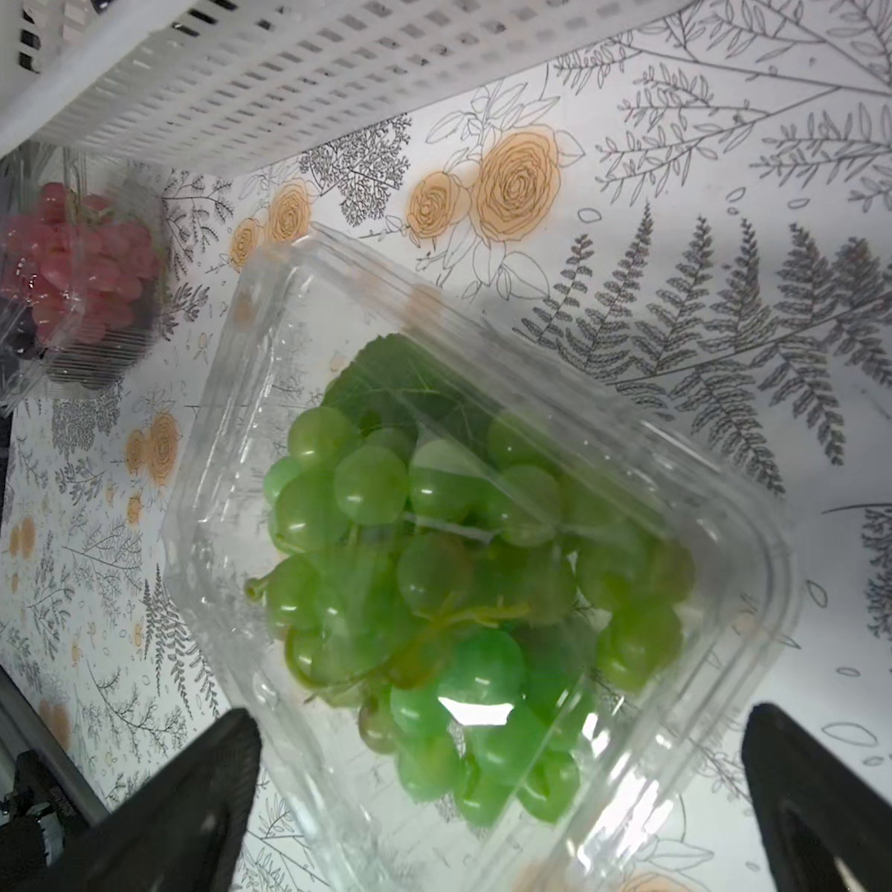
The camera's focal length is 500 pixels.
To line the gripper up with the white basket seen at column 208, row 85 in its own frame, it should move 4 inches left and 5 inches up.
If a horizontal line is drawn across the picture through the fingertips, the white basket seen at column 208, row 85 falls above it.
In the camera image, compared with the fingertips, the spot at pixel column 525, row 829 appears lower.
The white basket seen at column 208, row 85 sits 9 inches from the gripper's fingertips.
